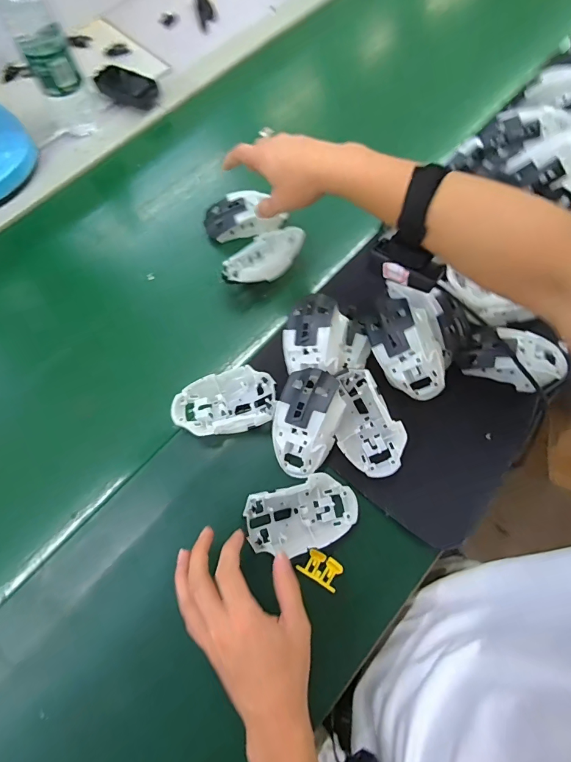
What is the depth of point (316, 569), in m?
0.40
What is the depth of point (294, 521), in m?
0.38
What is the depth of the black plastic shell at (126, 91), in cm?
63.3
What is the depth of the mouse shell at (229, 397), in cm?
44.0
